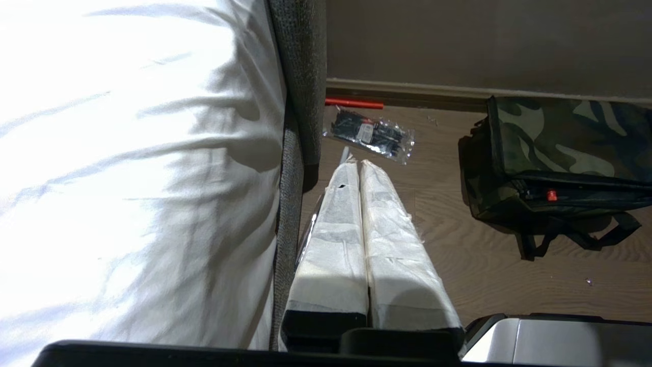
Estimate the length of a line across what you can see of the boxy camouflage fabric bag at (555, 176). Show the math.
Physical size ≈ 30.2 cm
Edges: (555, 98), (555, 237)
Apparent size = 237 - 98 = 139 px
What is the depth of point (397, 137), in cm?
84.3
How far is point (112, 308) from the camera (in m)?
0.161
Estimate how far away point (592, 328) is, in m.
0.446
